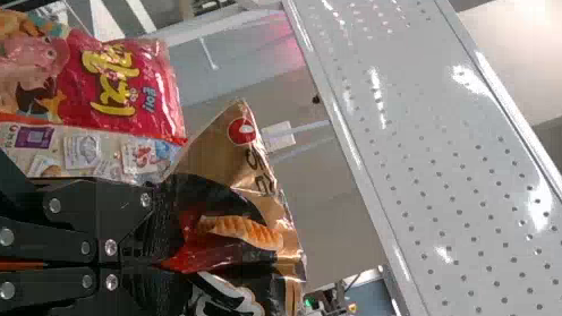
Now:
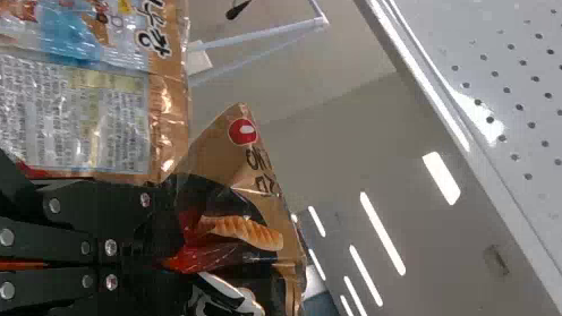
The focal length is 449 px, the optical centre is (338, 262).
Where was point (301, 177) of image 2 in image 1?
[371, 240]
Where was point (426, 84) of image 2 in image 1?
[379, 227]
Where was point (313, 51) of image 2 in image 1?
hidden
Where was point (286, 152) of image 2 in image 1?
[356, 218]
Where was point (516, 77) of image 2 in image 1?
[450, 223]
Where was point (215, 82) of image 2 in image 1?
[297, 157]
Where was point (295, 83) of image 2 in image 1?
hidden
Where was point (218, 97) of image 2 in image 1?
[298, 171]
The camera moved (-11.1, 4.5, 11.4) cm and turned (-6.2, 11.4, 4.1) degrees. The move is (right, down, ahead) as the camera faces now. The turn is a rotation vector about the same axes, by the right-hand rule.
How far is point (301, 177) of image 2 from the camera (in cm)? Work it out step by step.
Match in image 1: (371, 240)
Lens distortion: small
Without the rotation = (371, 240) rotated by (6.2, -11.4, -4.1) degrees = (278, 191)
Shift in x = 278 - 301 = -23 px
Pixels from centre = 278 - 338 = -60 px
Depth = (focal length × move right - pixels from centre × move ahead) / shift = (449 × (-11.1) - (-60) × 11.4) / (-23) = (-4983.9 - (-684)) / (-23) = -4299.9 / (-23) = 187.0 cm
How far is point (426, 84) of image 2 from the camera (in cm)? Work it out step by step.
Match in image 1: (379, 227)
Lens distortion: small
Without the rotation = (379, 227) rotated by (6.2, -11.4, -4.1) degrees = (285, 178)
Shift in x = 285 - 426 = -141 px
Pixels from centre = 285 - 338 = -53 px
Depth = (focal length × move right - pixels from centre × move ahead) / shift = (449 × (-11.1) - (-53) × 11.4) / (-141) = (-4983.9 - (-604.2)) / (-141) = -4379.7 / (-141) = 31.1 cm
